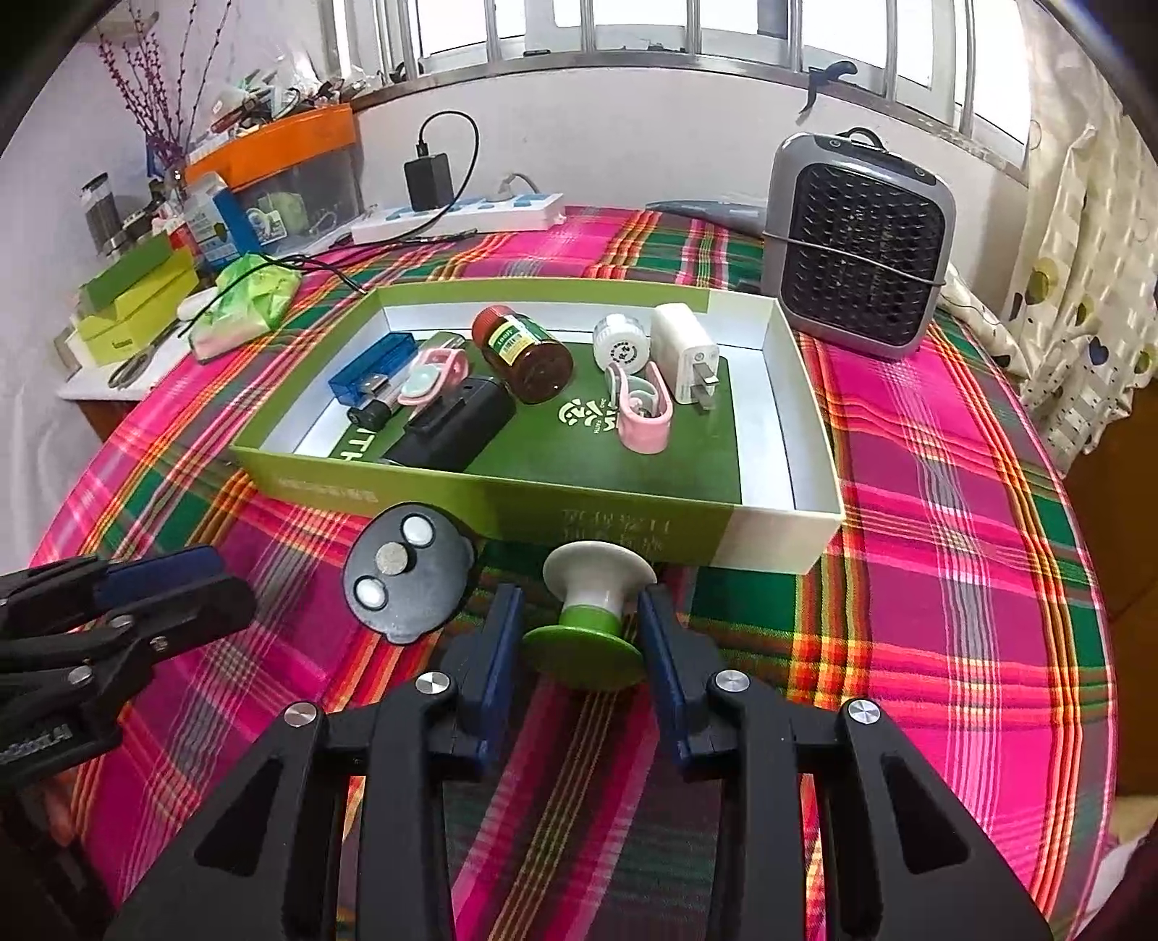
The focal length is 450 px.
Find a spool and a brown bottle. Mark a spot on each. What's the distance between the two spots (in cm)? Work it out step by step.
Spool: pixel (597, 580), depth ≈ 11.8 cm
Brown bottle: pixel (520, 351), depth ≈ 18.6 cm
Difference across the image ≈ 8.9 cm
Depth difference = 18.6 - 11.8 = 6.8 cm
Straight-line distance = √(difference across the image² + depth difference²) = √(8.9² + 6.8²) = 11.2 cm
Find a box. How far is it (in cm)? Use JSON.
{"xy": [782, 514], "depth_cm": 12.0}
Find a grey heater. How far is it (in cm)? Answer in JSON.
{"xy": [858, 230], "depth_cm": 17.9}
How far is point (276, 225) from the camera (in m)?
0.47
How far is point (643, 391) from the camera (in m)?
0.19
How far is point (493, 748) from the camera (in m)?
0.07
